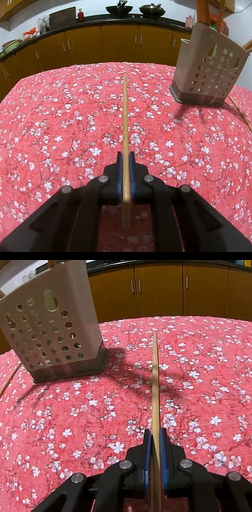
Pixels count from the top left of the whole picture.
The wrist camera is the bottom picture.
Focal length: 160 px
### Say how much deeper pixel (142, 281) sits than pixel (44, 482).
a) 45.7 centimeters b) 22.6 centimeters c) 92.1 centimeters
c) 92.1 centimeters

### Between pixel (27, 358) and pixel (203, 451), which is further from where the shot was taken?
a) pixel (27, 358) b) pixel (203, 451)
a) pixel (27, 358)

### what is distance between pixel (44, 482) and pixel (231, 328)
a) 11.0 centimeters b) 16.4 centimeters c) 24.7 centimeters d) 37.0 centimeters
d) 37.0 centimeters

### Give the depth of pixel (199, 329) relative to the camera.
a) 49.9 centimeters b) 24.5 centimeters c) 35.0 centimeters
b) 24.5 centimeters

